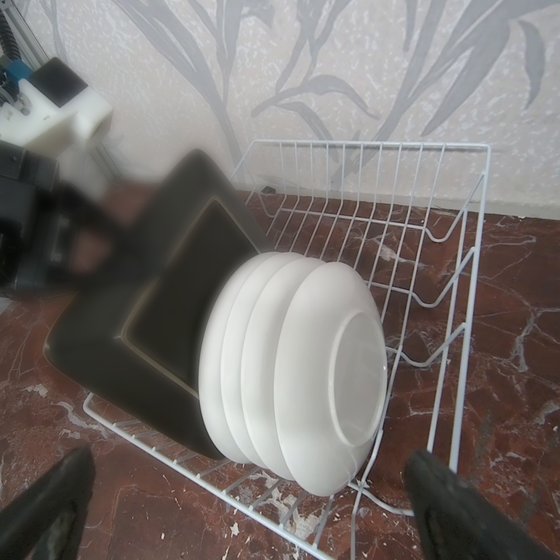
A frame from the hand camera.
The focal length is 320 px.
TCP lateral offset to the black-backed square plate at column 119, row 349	Left: 84 millimeters.
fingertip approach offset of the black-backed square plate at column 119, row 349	113 millimeters.
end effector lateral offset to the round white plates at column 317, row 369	Right: 59 millimeters.
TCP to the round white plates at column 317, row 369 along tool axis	129 millimeters.
